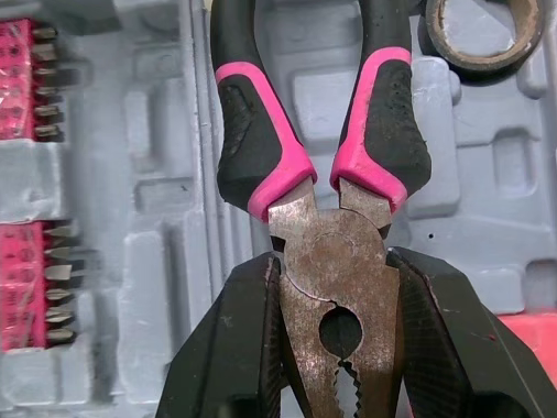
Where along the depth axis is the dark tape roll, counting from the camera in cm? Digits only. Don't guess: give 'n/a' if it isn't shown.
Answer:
15.5
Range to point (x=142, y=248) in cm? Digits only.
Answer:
15.9
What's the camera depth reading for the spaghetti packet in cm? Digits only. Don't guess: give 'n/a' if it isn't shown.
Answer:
n/a
